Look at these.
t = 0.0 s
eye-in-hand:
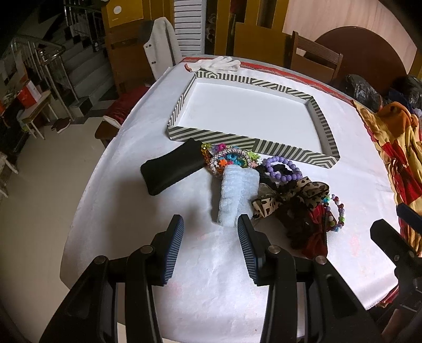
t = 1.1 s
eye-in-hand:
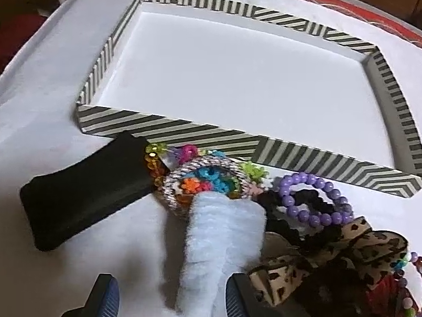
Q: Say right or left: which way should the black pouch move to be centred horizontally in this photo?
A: right
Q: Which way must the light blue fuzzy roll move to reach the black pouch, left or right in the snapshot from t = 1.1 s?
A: left
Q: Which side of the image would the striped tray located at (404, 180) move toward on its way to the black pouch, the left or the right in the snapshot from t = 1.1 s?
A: left
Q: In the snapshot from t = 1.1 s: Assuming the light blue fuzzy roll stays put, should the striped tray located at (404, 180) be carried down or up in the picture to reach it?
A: down
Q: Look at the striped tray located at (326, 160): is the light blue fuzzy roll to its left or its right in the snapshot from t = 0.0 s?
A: left
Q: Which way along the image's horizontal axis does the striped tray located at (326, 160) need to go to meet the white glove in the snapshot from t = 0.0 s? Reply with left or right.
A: left
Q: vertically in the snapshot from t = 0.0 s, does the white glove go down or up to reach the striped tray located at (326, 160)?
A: down
